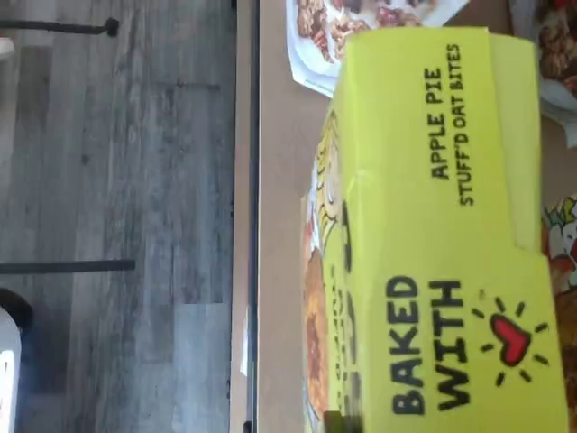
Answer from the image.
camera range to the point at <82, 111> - 102.8 cm
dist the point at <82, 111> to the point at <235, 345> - 52.7 cm
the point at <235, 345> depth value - 90.0 cm
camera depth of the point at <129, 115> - 103.9 cm
